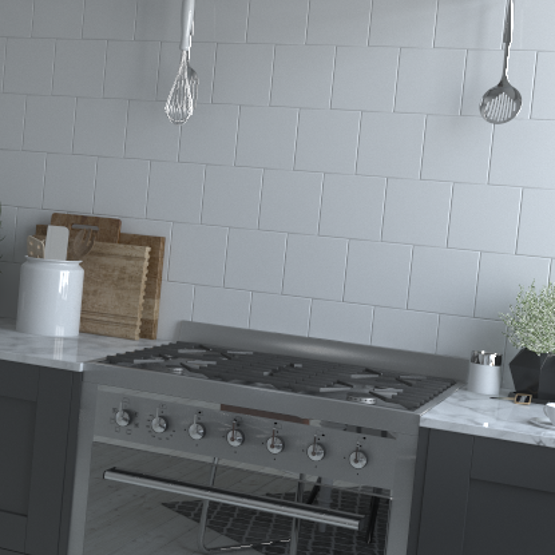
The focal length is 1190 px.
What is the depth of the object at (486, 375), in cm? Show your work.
Edge pixels: (484, 350), (484, 395)
True size: about 10.7 cm
Size in pixels = 395 - 350 = 45 px
Depth = focal length * true size / size in pixels = 1190 * 10.7 / 45 = 283.0 cm
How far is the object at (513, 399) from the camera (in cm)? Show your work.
Edge pixels: (489, 397), (531, 402)
True size: about 9.8 cm
Size in pixels = sqrt((531 - 489)^2 + (402 - 397)^2) = 42 px
Depth = focal length * true size / size in pixels = 1190 * 9.8 / 42 = 277.7 cm
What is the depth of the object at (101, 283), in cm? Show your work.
Edge pixels: (109, 217), (109, 336)
True size: about 34.3 cm
Size in pixels = 336 - 217 = 119 px
Depth = focal length * true size / size in pixels = 1190 * 34.3 / 119 = 343.0 cm
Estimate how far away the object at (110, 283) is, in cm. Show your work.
Edge pixels: (114, 243), (114, 337)
True size: about 26.6 cm
Size in pixels = 337 - 243 = 94 px
Depth = focal length * true size / size in pixels = 1190 * 26.6 / 94 = 336.7 cm
